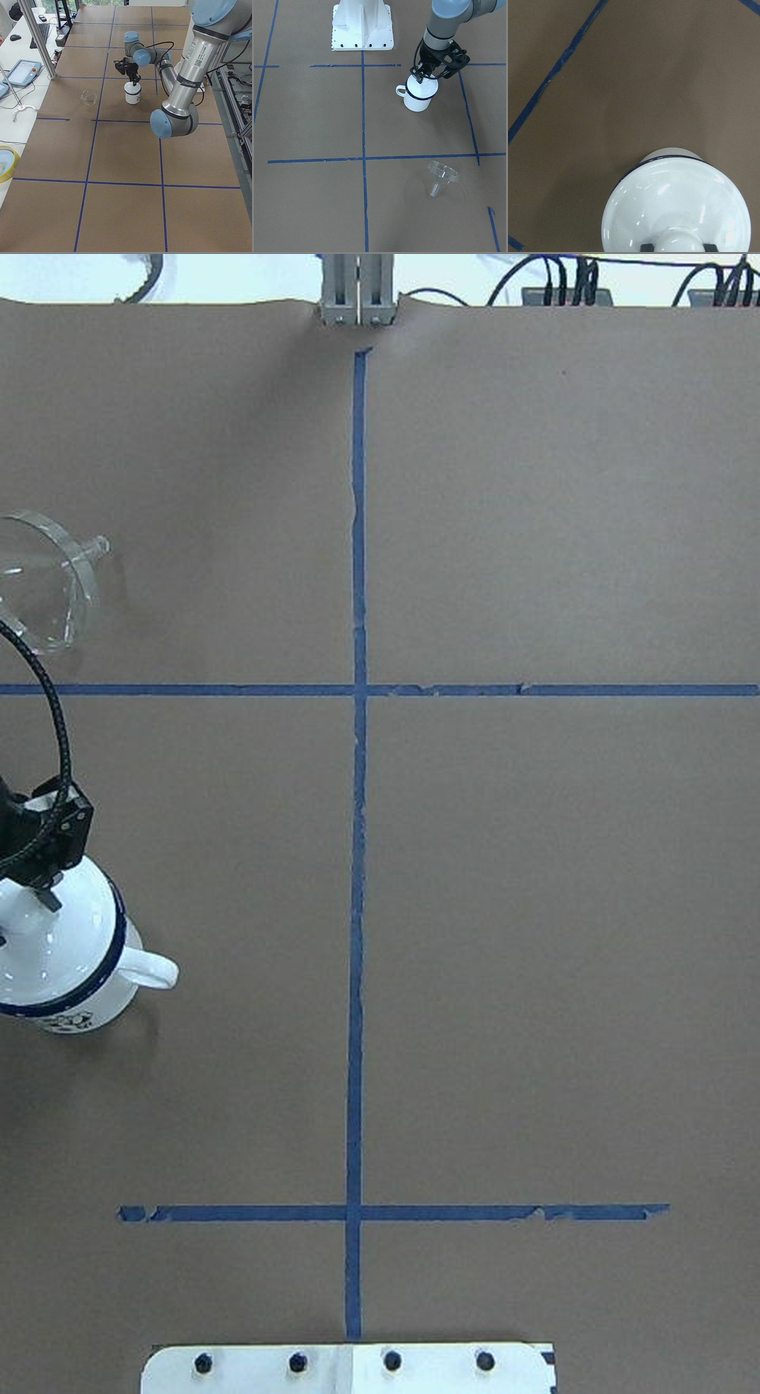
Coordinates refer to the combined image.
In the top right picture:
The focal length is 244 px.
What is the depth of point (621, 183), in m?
0.177
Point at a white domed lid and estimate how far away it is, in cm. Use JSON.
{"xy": [677, 204], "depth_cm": 16.6}
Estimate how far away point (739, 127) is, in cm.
28.2
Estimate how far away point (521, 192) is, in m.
0.293
